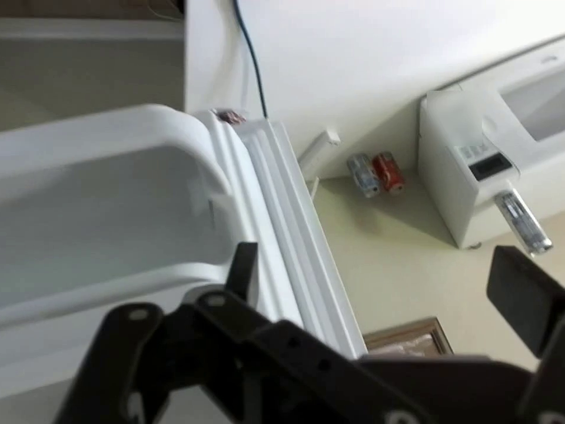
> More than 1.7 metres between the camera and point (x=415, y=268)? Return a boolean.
false
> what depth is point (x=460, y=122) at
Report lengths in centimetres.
103.8
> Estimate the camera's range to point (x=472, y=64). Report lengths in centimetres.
104.6
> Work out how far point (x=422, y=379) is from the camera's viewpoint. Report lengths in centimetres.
8.9
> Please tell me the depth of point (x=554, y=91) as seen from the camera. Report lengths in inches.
39.7
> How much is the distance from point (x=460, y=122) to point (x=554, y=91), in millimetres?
224
